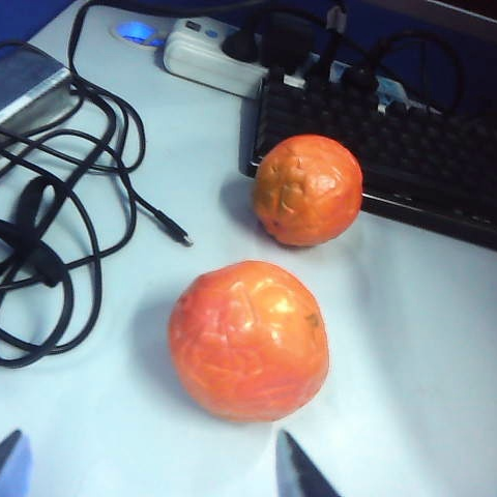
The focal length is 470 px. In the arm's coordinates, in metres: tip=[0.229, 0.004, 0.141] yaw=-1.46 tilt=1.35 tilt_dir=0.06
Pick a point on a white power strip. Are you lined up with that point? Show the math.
White power strip: at (209, 48)
Where the gripper would land if lowered vertically: below the picture
Offset right in the picture ~ 0.034 m
Offset up in the picture ~ 0.438 m
Picture right, in the arm's axes = (cos(yaw), sin(yaw)) = (cos(-1.46), sin(-1.46)) = (0.111, -0.994)
Picture up, in the arm's axes = (-sin(yaw), cos(yaw)) = (0.994, 0.111)
Move = offset right * picture right + offset up * picture up = 0.034 * (0.111, -0.994) + 0.438 * (0.994, 0.111) = (0.439, 0.015) m
Goal = tip + move = (0.229, 0.004) + (0.439, 0.015) = (0.668, 0.019) m
Length of the move = sqrt(0.439**2 + 0.015**2) = 0.439 m
Lined up (within 0.02 m)? 0.439 >= 0.02, so no
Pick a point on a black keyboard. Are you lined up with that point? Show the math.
Black keyboard: at (396, 156)
Where the gripper would land if lowered vertically: below the picture
Offset right in the picture ~ 0.198 m
Offset up in the picture ~ 0.310 m
Picture right, in the arm's axes = (cos(yaw), sin(yaw)) = (cos(-1.46), sin(-1.46)) = (0.111, -0.994)
Picture up, in the arm's axes = (-sin(yaw), cos(yaw)) = (0.994, 0.111)
Move = offset right * picture right + offset up * picture up = 0.198 * (0.111, -0.994) + 0.310 * (0.994, 0.111) = (0.330, -0.162) m
Goal = tip + move = (0.229, 0.004) + (0.330, -0.162) = (0.559, -0.158) m
Length of the move = sqrt(0.330**2 + (-0.162)**2) = 0.368 m
Lined up (within 0.02 m)? 0.368 >= 0.02, so no
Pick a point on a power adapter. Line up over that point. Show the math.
Power adapter: at (5, 87)
Where the gripper would land if lowered vertically: below the picture
Offset right in the picture ~ -0.114 m
Offset up in the picture ~ 0.278 m
Picture right, in the arm's axes = (cos(yaw), sin(yaw)) = (cos(-1.46), sin(-1.46)) = (0.111, -0.994)
Picture up, in the arm's axes = (-sin(yaw), cos(yaw)) = (0.994, 0.111)
Move = offset right * picture right + offset up * picture up = -0.114 * (0.111, -0.994) + 0.278 * (0.994, 0.111) = (0.264, 0.144) m
Goal = tip + move = (0.229, 0.004) + (0.264, 0.144) = (0.493, 0.148) m
Length of the move = sqrt(0.264**2 + 0.144**2) = 0.301 m
Lined up before the move (within 0.02 m)? 0.301 >= 0.02, so no
